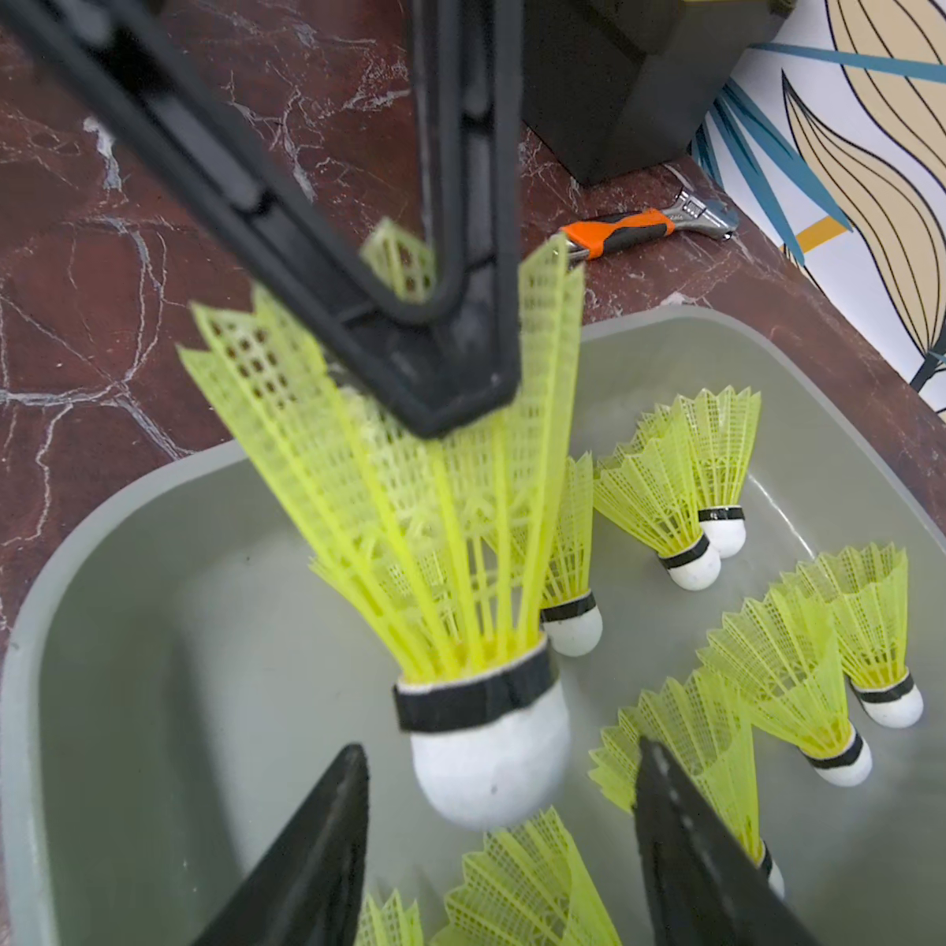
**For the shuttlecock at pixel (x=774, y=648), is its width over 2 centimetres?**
Yes.

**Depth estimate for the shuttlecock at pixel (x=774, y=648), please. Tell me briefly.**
Measured from the camera, the shuttlecock at pixel (x=774, y=648) is 0.263 metres away.

